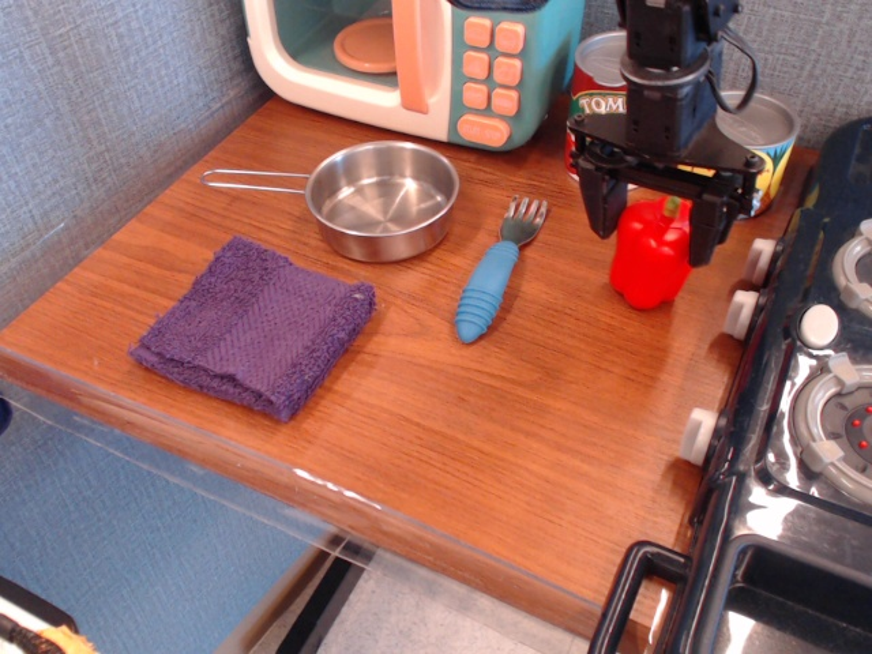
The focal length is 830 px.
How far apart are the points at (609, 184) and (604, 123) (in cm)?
3.4
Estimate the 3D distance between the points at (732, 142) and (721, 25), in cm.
5.9
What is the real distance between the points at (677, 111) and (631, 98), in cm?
2.3
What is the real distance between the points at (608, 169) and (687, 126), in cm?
5.4
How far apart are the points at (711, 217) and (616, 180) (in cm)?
6.7
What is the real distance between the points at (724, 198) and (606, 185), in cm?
6.9
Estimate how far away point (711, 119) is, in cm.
42.0
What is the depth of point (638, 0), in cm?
35.9
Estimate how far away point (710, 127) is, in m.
0.415
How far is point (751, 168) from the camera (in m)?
0.388
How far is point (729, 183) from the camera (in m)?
0.401
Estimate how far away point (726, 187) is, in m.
0.403
